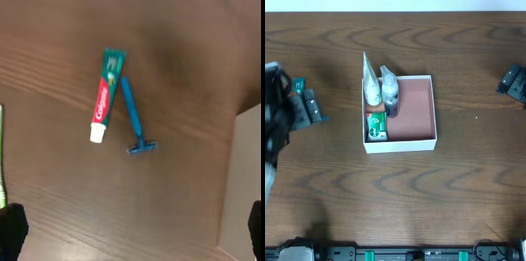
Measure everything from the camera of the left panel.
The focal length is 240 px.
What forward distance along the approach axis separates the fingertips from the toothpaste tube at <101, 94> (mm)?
around 246 mm

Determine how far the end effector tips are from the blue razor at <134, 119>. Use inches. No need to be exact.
around 9 in

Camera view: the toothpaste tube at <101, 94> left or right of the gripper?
left

